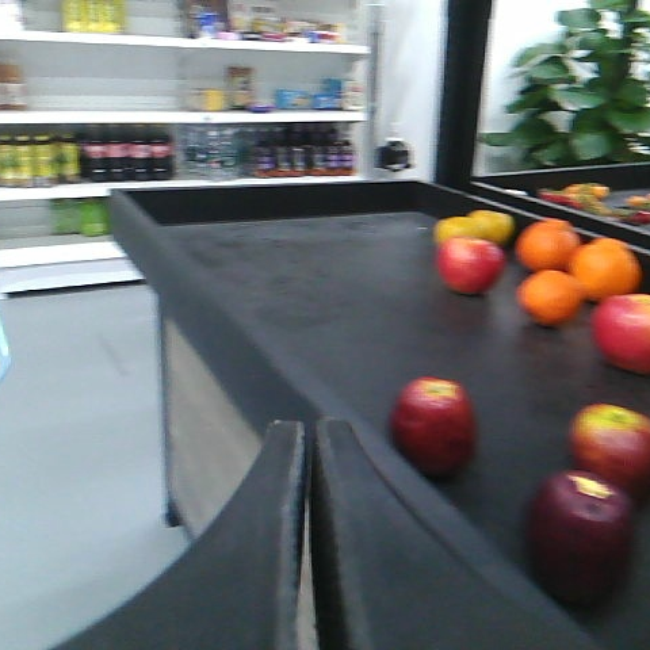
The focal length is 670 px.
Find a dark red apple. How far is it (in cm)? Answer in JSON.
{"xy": [581, 517], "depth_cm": 44.9}
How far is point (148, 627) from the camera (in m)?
0.060
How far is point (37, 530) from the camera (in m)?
1.480
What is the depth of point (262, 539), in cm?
7.8
